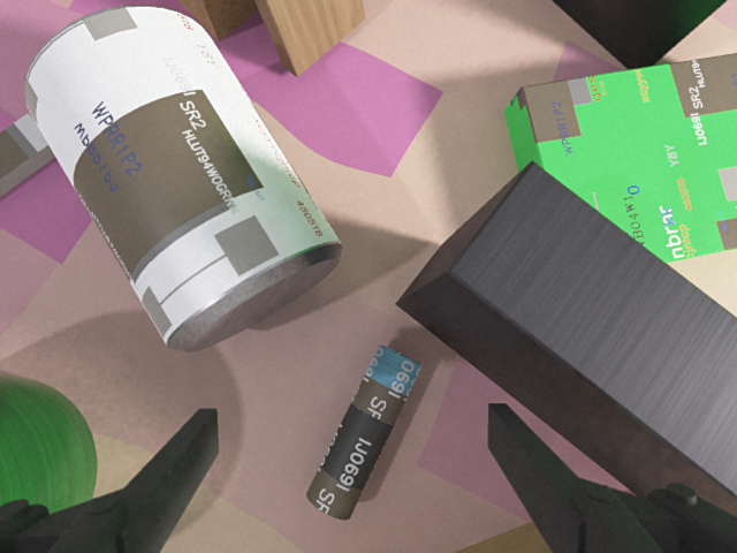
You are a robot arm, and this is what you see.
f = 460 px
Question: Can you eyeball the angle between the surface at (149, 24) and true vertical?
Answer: Roughly 61°.

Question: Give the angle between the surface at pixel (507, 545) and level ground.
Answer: Roughly 90°.

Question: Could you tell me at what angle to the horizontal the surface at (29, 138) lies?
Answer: Roughly 0°.

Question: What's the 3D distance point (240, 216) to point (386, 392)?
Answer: Roughly 9.4 cm.

